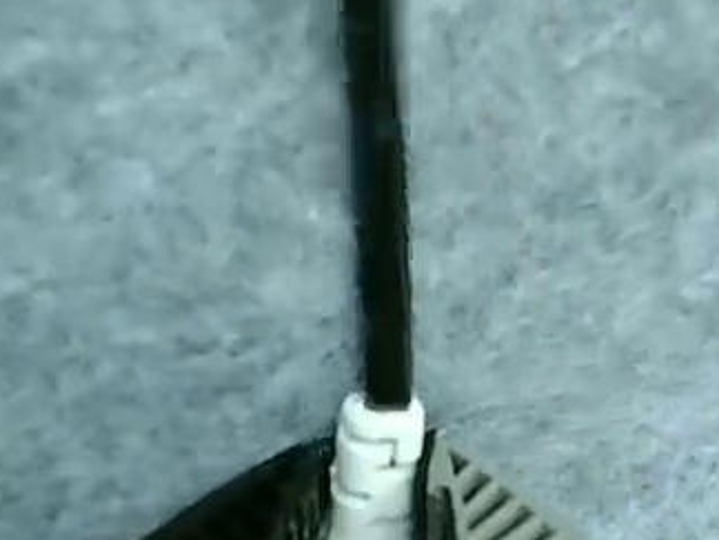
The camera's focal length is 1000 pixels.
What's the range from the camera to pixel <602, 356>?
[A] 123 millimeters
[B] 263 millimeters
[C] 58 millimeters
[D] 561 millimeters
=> [A] 123 millimeters
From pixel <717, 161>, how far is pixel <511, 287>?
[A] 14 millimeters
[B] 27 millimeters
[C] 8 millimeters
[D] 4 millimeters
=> [B] 27 millimeters
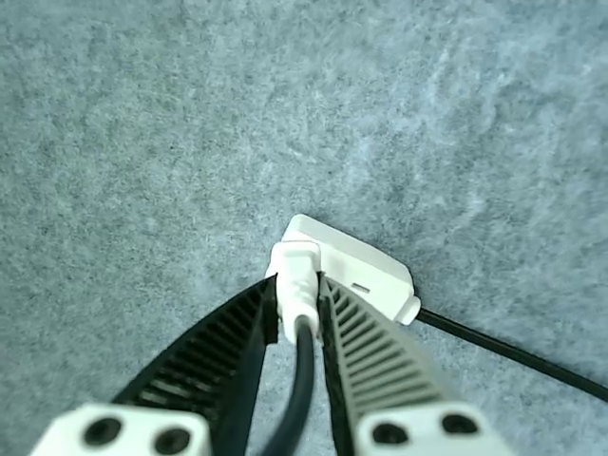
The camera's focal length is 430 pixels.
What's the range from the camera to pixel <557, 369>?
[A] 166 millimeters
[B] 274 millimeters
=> [A] 166 millimeters
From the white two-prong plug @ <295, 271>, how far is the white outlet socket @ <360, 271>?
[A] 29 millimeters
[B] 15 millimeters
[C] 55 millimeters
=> [A] 29 millimeters
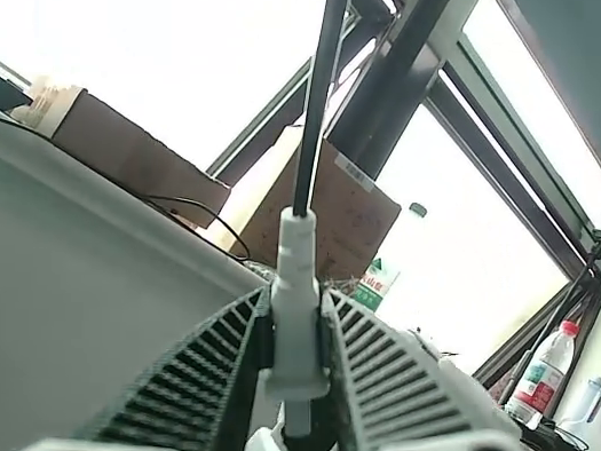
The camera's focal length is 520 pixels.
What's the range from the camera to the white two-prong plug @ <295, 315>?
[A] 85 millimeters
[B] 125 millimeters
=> [B] 125 millimeters
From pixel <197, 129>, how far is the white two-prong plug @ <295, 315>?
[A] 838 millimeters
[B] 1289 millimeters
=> [A] 838 millimeters
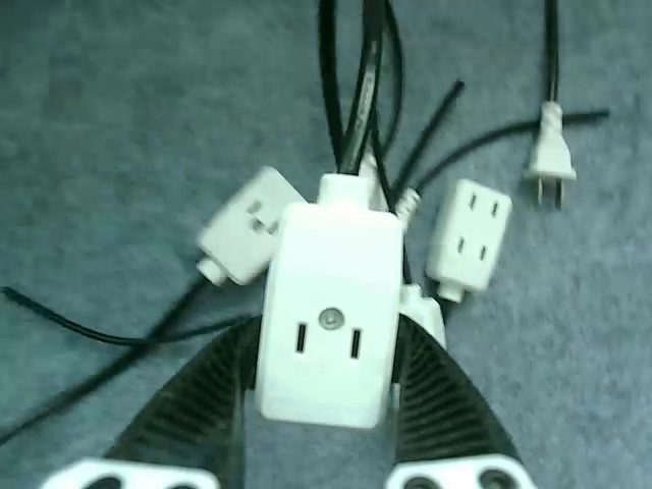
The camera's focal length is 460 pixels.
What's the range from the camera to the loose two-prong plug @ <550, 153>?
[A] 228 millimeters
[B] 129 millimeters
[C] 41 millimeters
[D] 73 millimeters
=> [A] 228 millimeters
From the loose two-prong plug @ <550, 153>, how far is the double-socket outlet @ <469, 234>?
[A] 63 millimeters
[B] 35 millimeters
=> [A] 63 millimeters
